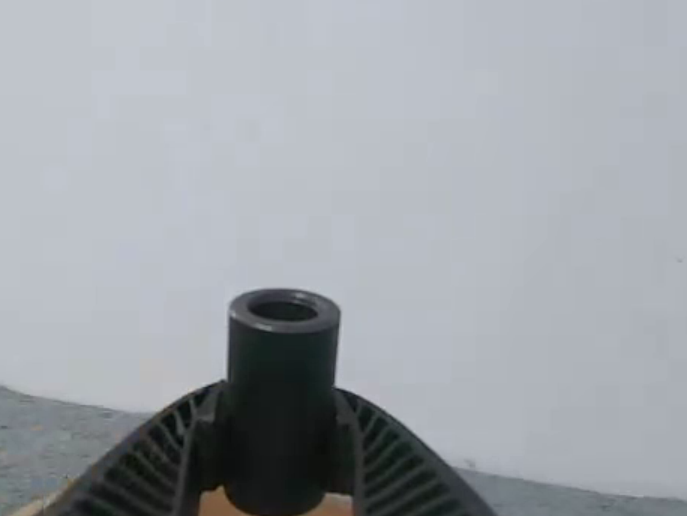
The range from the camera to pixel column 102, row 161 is 49.0 cm.
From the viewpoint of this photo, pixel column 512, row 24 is 42.4 cm away.
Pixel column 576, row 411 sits 45.1 cm from the camera.
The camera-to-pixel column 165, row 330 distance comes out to 50.2 cm.
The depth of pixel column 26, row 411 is 50.9 cm.
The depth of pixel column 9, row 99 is 49.5 cm.
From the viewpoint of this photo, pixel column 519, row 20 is 42.3 cm away.
